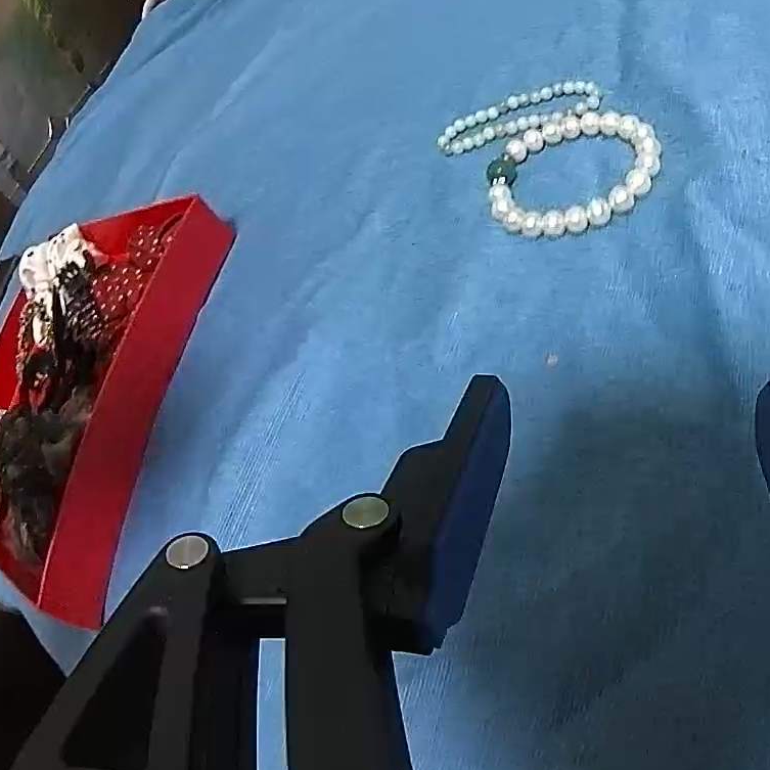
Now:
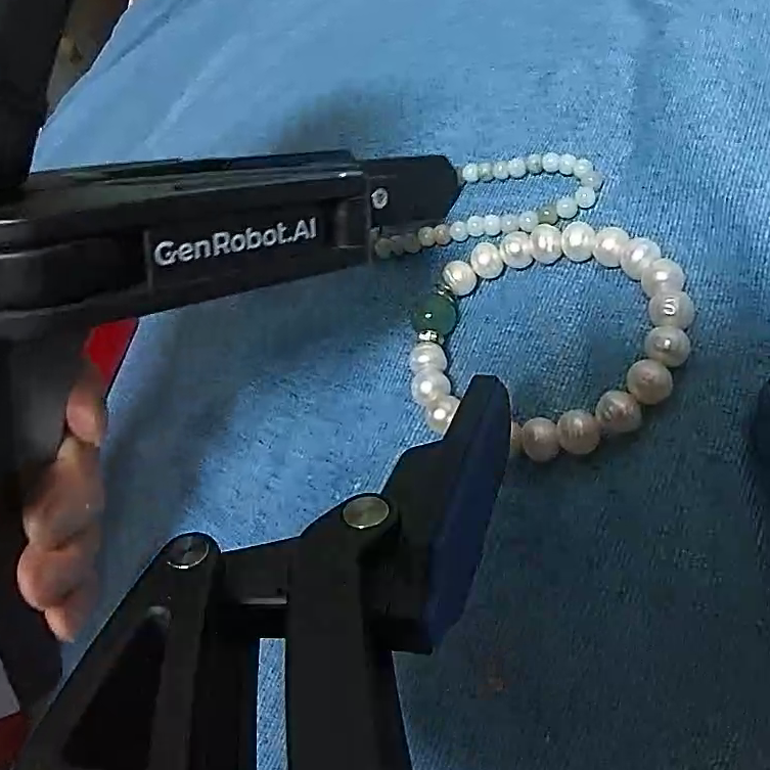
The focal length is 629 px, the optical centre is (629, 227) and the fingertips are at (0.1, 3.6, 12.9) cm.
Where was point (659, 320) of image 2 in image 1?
[642, 155]
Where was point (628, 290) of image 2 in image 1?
[623, 147]
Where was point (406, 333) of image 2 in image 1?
[481, 188]
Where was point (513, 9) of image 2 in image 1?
out of view
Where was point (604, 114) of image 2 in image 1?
[601, 56]
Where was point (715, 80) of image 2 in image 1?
[670, 32]
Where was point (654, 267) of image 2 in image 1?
[637, 128]
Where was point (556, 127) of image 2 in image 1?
[570, 67]
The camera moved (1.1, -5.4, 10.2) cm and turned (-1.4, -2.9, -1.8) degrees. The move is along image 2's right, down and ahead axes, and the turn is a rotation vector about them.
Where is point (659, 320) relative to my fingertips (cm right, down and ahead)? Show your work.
In image 1: (642, 155)
Lens distortion: small
With the camera's turn undone = (642, 155) rotated by (1.4, 2.9, 1.8) degrees = (677, 140)
Shift in y = 140 - 320 = -180 px
Pixels from centre = 140 - 227 = -87 px
Depth = (focal length · move down - pixels from centre · move ahead) / shift = (629 · (-5.4) - (-87) · 10.2) / (-180) = (-3396.6 - (-887.4)) / (-180) = -2509.2 / (-180) = 13.9 cm
Right of the camera = (x - centre x) · depth / focal length = (659 - 629) · 13.9 / 629 = 0.7 cm
Down from the camera = (y - centre y) · depth / focal length = (320 - 227) · 13.9 / 629 = 2.1 cm
Offset = (right, down, depth) - fingertips = (0.7, 2.1, 13.9) - (0.1, 3.6, 12.9) = (0.6, -1.5, 1.0) cm
Between the fingers? maybe
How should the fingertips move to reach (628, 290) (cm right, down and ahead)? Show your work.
In image 1: (623, 147)
Lens distortion: small
With the camera's turn undone = (623, 147) rotated by (1.4, 2.9, 1.8) degrees = (658, 132)
Shift in y = 132 - 290 = -158 px
Pixels from centre = 132 - 227 = -95 px
Depth = (focal length · move down - pixels from centre · move ahead) / shift = (629 · (-5.4) - (-95) · 10.2) / (-158) = (-3396.6 - (-969)) / (-158) = -2427.6 / (-158) = 15.4 cm
Right of the camera = (x - centre x) · depth / focal length = (628 - 629) · 15.4 / 629 = 0.0 cm
Down from the camera = (y - centre y) · depth / focal length = (290 - 227) · 15.4 / 629 = 1.5 cm
Offset = (right, down, depth) - fingertips = (0.0, 1.5, 15.4) - (0.1, 3.6, 12.9) = (-0.1, -2.1, 2.5) cm
Between the fingers? no
